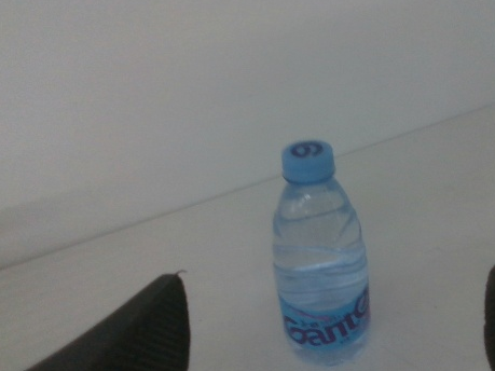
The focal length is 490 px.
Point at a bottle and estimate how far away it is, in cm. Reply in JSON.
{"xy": [320, 257], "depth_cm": 28.8}
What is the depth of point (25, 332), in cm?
41.3
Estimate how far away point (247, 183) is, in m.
0.585
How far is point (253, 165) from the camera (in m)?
0.578
